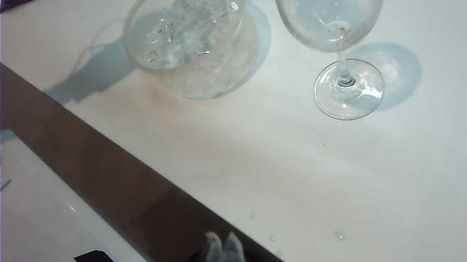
left or right from the jaws to the tub @ column 193, row 31:
Left.
the tub @ column 193, row 31 ahead of fingertips along the gripper's axis:
37 centimeters.
